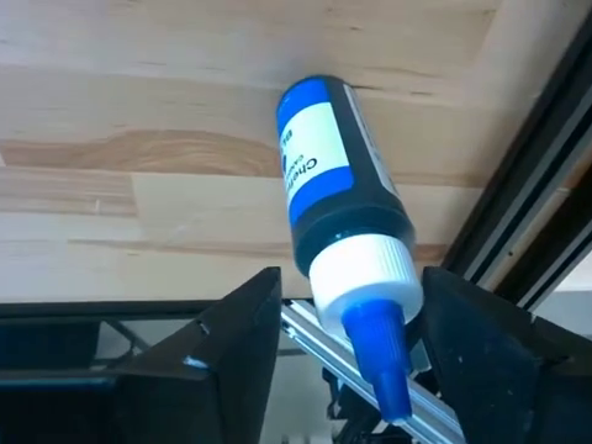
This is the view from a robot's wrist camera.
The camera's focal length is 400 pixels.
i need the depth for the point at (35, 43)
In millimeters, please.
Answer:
138
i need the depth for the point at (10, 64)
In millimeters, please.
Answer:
142
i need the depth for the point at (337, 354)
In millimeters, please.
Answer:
237
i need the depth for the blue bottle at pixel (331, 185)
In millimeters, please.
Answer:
110
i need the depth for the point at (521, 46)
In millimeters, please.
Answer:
155
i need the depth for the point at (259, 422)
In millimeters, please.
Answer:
84
